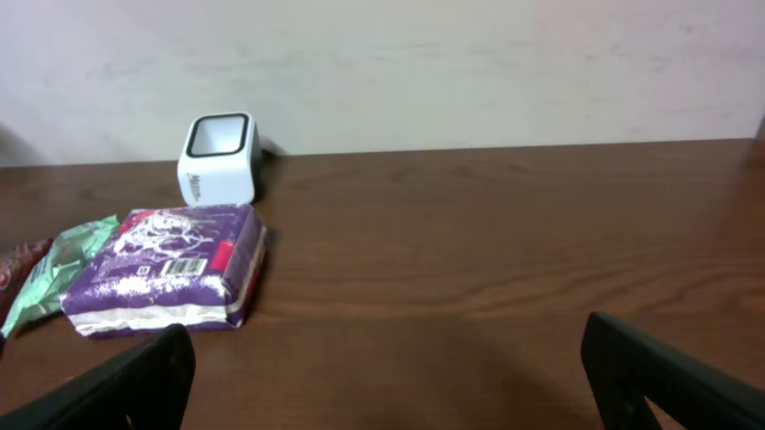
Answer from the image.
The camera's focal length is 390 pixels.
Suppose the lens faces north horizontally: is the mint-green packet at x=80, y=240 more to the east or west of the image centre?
West
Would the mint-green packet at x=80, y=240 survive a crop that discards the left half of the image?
No
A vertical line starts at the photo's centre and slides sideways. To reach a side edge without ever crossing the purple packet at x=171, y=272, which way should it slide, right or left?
Right
